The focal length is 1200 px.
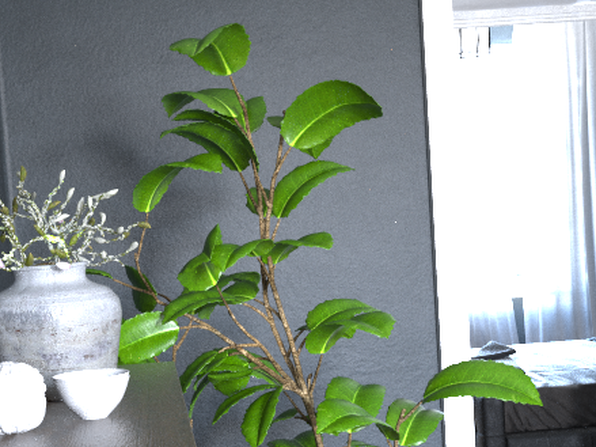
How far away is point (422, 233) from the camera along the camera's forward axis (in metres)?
3.97

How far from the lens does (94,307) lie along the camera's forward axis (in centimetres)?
202

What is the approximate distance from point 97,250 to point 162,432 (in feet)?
7.41

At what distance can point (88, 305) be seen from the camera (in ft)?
6.61

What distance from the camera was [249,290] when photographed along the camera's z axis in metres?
2.93

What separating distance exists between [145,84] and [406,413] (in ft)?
4.85

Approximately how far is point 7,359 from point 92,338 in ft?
0.49

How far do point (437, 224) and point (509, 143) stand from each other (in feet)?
17.6

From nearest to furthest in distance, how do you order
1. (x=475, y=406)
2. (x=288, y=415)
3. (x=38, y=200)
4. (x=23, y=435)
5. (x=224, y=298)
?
(x=23, y=435)
(x=224, y=298)
(x=288, y=415)
(x=38, y=200)
(x=475, y=406)

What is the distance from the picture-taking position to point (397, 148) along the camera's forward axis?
13.0ft

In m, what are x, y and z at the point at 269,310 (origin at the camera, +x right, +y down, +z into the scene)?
(-0.07, 0.21, 2.87)

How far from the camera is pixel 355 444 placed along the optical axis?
116 inches

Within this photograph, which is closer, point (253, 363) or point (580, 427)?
point (253, 363)

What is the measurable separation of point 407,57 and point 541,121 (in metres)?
4.96

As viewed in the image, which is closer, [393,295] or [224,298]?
[224,298]

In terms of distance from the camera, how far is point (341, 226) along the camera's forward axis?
3939 mm

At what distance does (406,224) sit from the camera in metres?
3.97

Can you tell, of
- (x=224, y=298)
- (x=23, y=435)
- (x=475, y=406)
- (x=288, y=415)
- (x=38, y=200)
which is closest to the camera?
(x=23, y=435)

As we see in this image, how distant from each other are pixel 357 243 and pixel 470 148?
4810 millimetres

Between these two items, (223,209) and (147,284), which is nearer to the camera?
(147,284)

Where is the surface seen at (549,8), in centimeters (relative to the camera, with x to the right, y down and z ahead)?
(99, -85, 498)

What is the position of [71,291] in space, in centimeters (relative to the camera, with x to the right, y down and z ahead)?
(-38, 11, 202)

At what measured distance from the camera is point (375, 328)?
2673 mm
